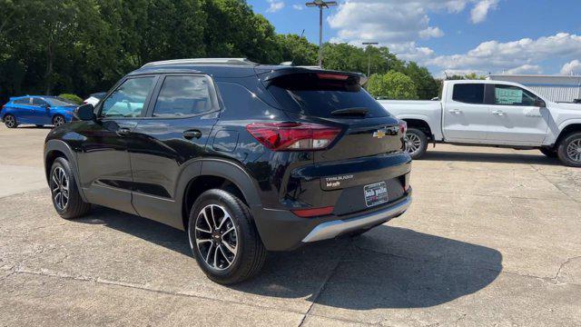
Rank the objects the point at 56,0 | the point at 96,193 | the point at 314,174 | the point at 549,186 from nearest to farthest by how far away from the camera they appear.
the point at 314,174 → the point at 96,193 → the point at 549,186 → the point at 56,0

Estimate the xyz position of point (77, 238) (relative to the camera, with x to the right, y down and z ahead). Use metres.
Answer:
(-2.29, 0.80, 5.04)

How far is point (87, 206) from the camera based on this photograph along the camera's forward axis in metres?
5.66

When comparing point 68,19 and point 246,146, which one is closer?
point 246,146

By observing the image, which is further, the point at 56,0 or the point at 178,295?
the point at 56,0

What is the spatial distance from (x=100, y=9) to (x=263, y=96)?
119 ft

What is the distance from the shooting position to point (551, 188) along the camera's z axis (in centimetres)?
807

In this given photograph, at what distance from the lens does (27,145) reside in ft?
44.9

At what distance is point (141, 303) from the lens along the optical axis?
3.55 m

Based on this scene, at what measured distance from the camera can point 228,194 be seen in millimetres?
3705

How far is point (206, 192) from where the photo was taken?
152 inches

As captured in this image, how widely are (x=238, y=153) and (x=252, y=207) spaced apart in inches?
16.7

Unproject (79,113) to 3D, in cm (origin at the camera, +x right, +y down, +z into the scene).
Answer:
(-229, -55, 510)

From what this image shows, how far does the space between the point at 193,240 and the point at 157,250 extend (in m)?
0.87

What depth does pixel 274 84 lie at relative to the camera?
374 cm

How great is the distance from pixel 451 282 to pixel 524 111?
798 centimetres

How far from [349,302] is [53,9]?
105ft

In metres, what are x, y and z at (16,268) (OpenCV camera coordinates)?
(-2.46, 0.94, 4.22)

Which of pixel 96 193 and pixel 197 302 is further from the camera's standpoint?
pixel 96 193

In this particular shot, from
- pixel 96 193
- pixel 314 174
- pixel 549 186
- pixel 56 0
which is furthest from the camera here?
pixel 56 0

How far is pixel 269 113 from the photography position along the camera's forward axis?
356 cm

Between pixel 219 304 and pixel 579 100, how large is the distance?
45.5 feet

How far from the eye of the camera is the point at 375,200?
3.89 m
